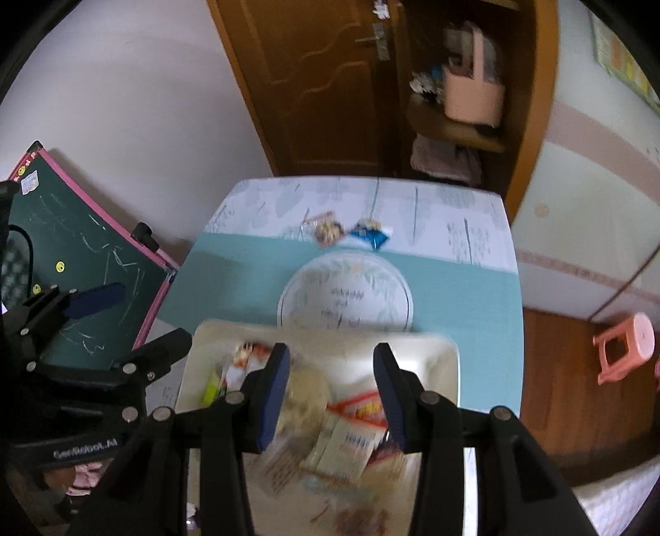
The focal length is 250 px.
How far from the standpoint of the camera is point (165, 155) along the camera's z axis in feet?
2.650

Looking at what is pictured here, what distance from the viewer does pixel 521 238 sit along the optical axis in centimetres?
64.5

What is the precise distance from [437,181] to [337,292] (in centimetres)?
72.8

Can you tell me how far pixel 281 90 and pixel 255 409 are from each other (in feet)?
4.791

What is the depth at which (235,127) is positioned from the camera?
3.727 ft

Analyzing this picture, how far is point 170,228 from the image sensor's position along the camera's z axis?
3.140 feet

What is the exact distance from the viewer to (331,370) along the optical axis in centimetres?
32.3

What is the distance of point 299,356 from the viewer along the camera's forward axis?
321mm

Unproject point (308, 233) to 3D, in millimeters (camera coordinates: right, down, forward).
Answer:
(-42, -93, 467)

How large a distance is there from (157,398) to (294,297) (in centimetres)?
32.1

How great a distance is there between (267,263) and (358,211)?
7.84 inches

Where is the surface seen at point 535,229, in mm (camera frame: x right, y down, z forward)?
(644, -171, 586)

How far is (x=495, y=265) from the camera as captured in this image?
14.17 inches

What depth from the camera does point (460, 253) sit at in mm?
384

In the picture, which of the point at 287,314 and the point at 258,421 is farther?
the point at 287,314

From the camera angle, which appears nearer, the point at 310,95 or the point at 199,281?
the point at 199,281

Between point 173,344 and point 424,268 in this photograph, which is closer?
point 173,344
